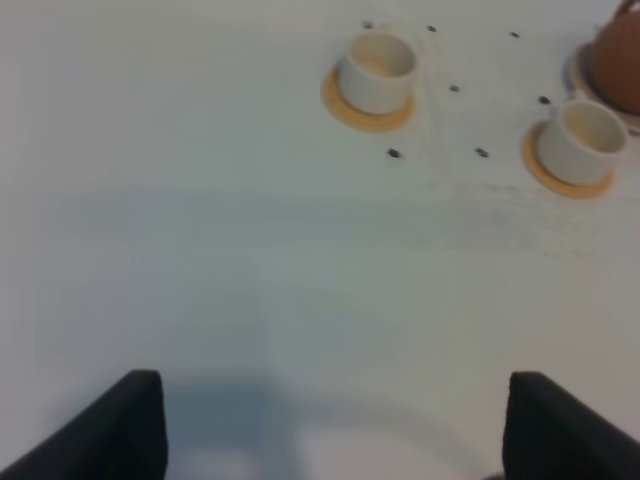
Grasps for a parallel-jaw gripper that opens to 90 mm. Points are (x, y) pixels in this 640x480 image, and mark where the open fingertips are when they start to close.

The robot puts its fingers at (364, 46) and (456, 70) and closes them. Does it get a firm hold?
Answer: No

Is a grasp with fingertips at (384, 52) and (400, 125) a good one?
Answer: Yes

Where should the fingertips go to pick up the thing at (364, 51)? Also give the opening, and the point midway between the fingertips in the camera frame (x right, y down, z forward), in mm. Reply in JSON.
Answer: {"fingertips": [[325, 72], [422, 99]], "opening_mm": 81, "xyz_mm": [45, -107, 399]}

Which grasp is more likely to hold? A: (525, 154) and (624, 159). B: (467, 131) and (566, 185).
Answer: A

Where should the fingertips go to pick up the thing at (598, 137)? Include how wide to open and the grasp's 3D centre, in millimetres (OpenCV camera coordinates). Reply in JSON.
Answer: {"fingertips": [[529, 124], [620, 181]], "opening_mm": 80, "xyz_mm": [201, -52, 393]}

